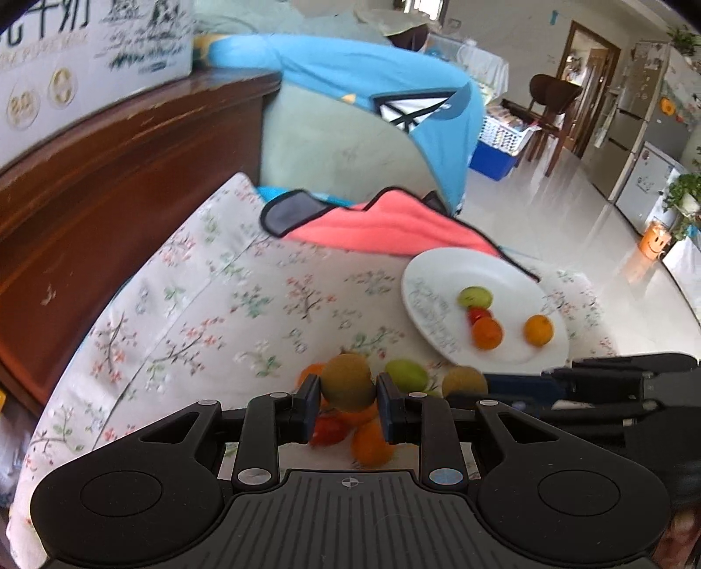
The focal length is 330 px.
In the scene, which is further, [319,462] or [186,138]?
[186,138]

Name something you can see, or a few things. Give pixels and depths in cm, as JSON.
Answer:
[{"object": "flowered bed", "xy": [210, 306], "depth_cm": 28.7}]

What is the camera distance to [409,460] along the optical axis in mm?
217

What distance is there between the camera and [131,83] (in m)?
0.202

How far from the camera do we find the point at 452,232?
406mm

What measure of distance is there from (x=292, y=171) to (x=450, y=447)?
0.490 meters

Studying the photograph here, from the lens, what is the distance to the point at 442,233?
40.3 cm

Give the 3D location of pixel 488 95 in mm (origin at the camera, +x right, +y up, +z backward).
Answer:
(723, 1098, -1365)

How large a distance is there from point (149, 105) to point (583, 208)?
248.9 cm

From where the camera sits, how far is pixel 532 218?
4.627 feet

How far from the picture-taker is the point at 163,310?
0.877ft

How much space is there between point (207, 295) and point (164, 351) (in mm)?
74

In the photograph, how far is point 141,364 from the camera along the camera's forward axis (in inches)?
9.08

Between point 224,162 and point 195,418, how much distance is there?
36.4cm

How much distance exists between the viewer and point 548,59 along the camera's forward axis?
275.6 centimetres

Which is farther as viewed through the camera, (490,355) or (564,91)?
(564,91)

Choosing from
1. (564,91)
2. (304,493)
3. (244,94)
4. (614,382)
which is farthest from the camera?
(564,91)

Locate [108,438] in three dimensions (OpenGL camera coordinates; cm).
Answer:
(-18.4, -10.3, -18.1)
